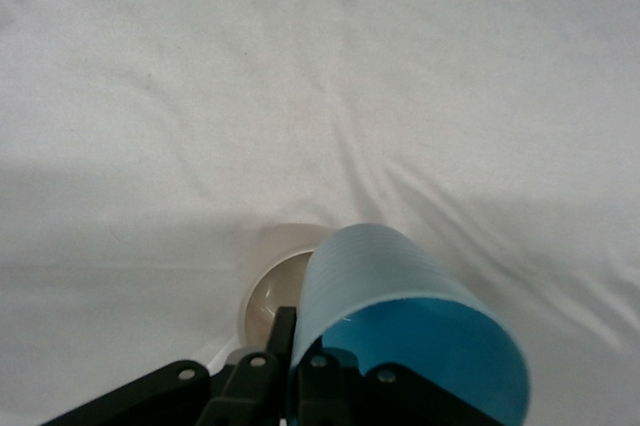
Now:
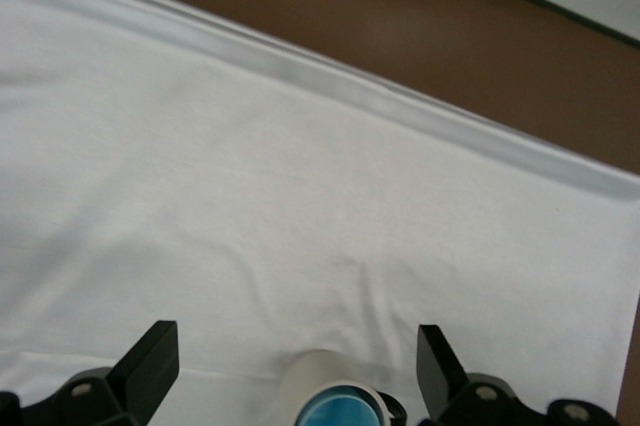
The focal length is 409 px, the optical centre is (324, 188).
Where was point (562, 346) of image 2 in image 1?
[624, 191]
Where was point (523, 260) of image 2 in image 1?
[565, 76]
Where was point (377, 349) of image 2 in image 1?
[369, 217]
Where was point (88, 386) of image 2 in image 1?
on the gripper
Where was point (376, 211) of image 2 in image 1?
[343, 21]
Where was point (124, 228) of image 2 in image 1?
out of view
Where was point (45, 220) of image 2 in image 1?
out of view
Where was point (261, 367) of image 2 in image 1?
[209, 255]
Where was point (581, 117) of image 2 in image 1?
out of view
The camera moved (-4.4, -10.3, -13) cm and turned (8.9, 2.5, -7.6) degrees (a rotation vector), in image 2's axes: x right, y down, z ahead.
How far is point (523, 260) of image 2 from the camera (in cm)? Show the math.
Same point in image 1: (565, 76)
Lens distortion: small
Corrected for the turn = (565, 76) rotated by (-8.9, -2.5, 7.6) degrees = (544, 173)
Shift in y = 173 - 260 = -87 px
Pixels from centre = 173 - 188 = -15 px
Depth = (focal length * move down - pixels from centre * move ahead) / shift = (409 * (-10.3) - (-15) * (-13)) / (-87) = (-4212.7 - 195) / (-87) = -4407.7 / (-87) = 50.7 cm
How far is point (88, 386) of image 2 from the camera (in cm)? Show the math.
Same point in image 1: it moves with the camera, so can't triangulate
Depth ≈ 10.6 cm
